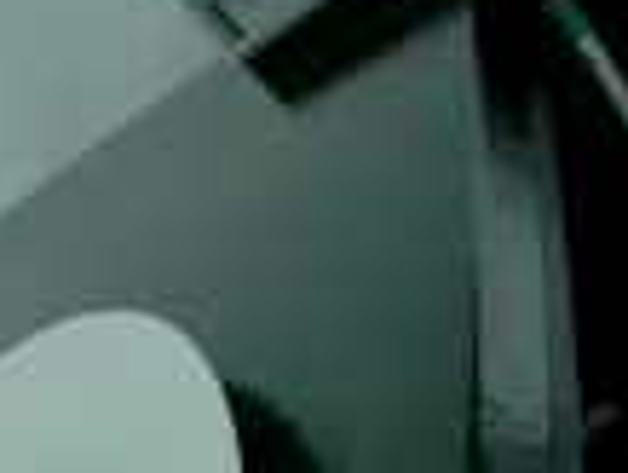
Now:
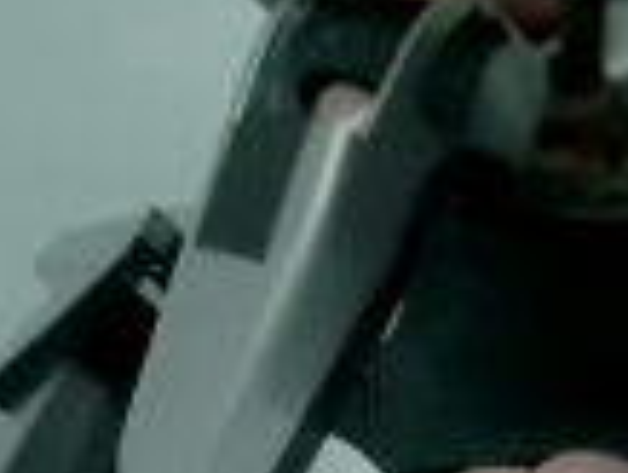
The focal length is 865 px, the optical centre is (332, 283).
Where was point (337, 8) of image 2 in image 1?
moved
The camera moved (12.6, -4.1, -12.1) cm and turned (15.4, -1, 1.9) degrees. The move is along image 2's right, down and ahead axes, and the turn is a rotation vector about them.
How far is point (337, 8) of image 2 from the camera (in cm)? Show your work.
Match in image 1: it moved, so can't triangulate
Estimated depth: about 16.0 cm
